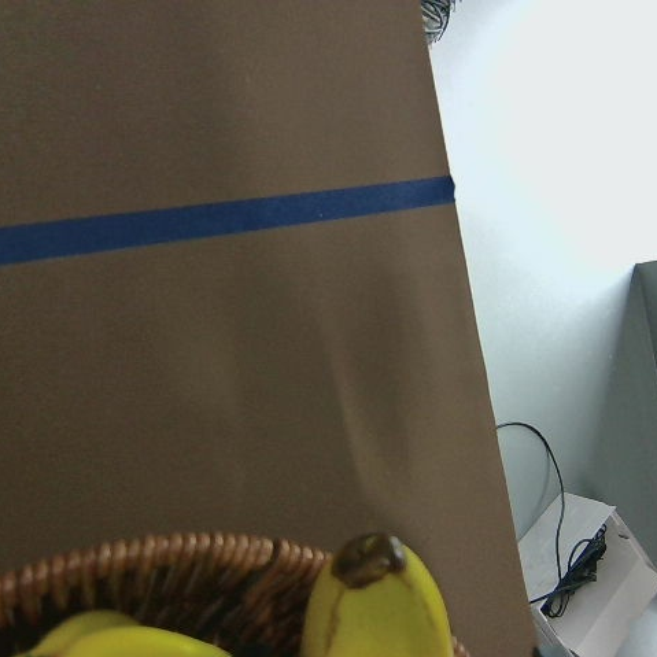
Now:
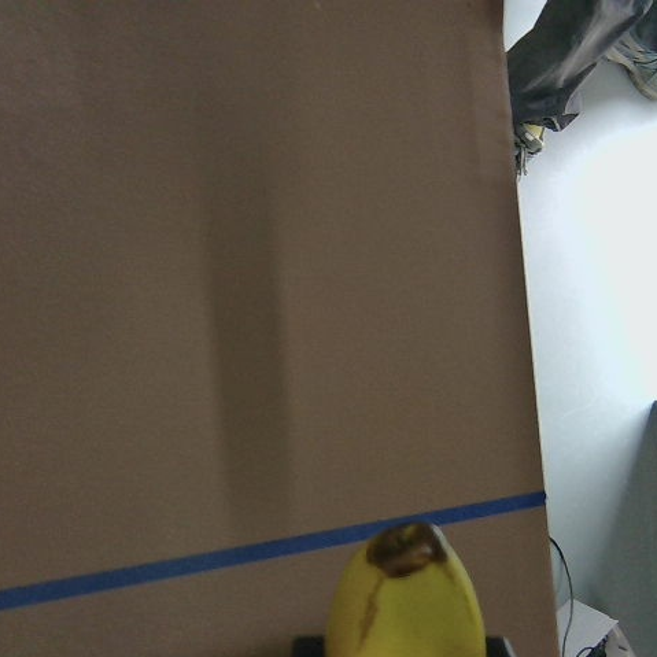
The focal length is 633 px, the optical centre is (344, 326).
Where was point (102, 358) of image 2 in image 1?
out of view
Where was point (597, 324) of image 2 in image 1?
[565, 181]
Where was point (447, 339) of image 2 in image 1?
out of view
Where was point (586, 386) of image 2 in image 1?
[559, 252]
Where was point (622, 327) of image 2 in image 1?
[592, 182]
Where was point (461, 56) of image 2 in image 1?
out of view
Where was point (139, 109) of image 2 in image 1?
out of view
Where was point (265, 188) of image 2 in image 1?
out of view
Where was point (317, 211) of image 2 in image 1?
out of view
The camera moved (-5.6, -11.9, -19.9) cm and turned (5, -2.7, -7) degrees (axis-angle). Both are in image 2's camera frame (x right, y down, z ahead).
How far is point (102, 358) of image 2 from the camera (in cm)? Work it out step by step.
Same point in image 1: out of view, so can't triangulate
Estimated depth ≈ 33.7 cm
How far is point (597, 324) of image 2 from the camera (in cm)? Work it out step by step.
Same point in image 1: (565, 181)
Lens distortion: small
Corrected for the turn = (565, 181) rotated by (-5, 2.7, 7) degrees = (608, 266)
Parallax in y = 266 - 324 = -58 px
Pixels from centre = 266 - 326 = -60 px
Depth = (focal length · move down - pixels from centre · move ahead) / parallax = (633 · (-11.9) - (-60) · (-19.9)) / (-58) = (-7532.7 - 1194) / (-58) = -8726.7 / (-58) = 150.5 cm
